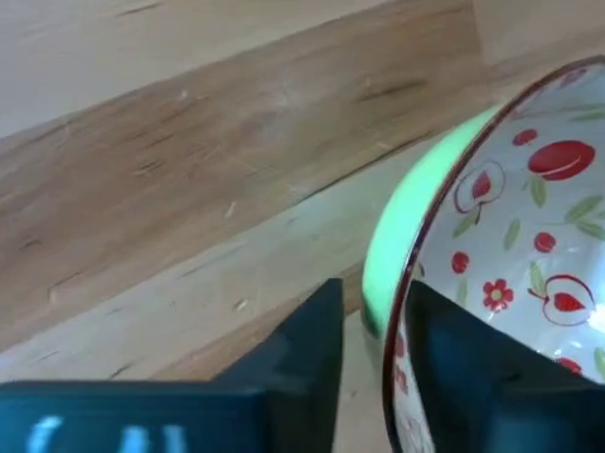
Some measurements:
Input: Tell me which of point x=356, y=300 and point x=88, y=293 is more distant from the lens. Reply in plain English.
Output: Point x=356, y=300, it's more distant.
Input: Would point x=169, y=62 be more than 3 inches from the camera in this shot? Write 1 for yes and 0 for no.
Output: 1
Input: Let me know the depth of point x=288, y=285. Reply in plain English.
Output: 5.0 inches from the camera.
Input: is point x=116, y=156 further away than 8.6 inches from cam
Write 1 for yes and 0 for no.
Output: 0
